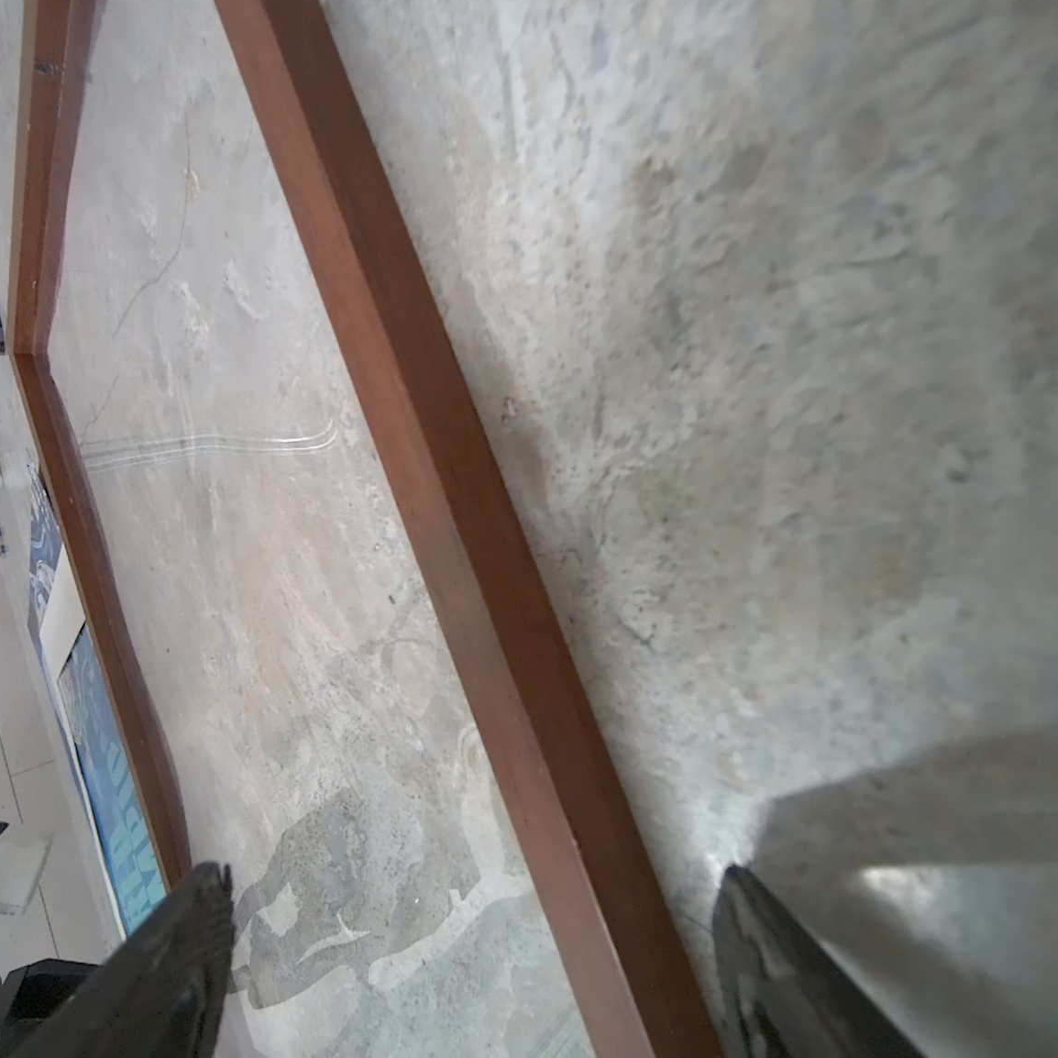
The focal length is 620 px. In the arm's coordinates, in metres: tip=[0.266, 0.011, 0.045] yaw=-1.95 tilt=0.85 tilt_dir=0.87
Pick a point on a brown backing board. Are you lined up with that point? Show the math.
Brown backing board: pixel (639, 998)
Where the gripper would land if it went straight down: (565, 831)
Gap right in the image ≈ 0.016 m
Gap up in the image ≈ -0.022 m
Image right, in the arm's axes = (cos(yaw), sin(yaw)) = (cos(-1.95), sin(-1.95)) = (-0.370, -0.929)
Image up, in the arm's axes = (-sin(yaw), cos(yaw)) = (0.929, -0.370)
Move = gap right × image right + gap up × image up = 0.016 × (-0.370, -0.929) + (-0.022) × (0.929, -0.370) = (-0.026, -0.007) m
Target = tip + move = (0.266, 0.011) + (-0.026, -0.007) = (0.240, 0.004) m
Length of the move = √((-0.026)² + (-0.007)²) = 0.027 m
Lined up (within 0.02 m)? 0.027 ≥ 0.02, so no
